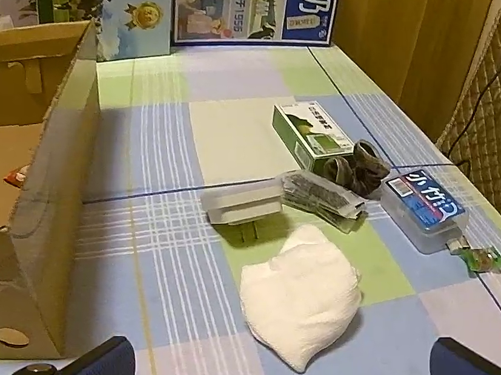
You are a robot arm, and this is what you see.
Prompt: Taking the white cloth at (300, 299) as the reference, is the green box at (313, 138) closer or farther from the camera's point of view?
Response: farther

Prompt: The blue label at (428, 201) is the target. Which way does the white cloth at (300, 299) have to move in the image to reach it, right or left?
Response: right

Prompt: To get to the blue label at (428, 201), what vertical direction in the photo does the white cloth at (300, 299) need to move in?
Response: up

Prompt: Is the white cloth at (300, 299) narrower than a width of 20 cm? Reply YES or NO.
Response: YES

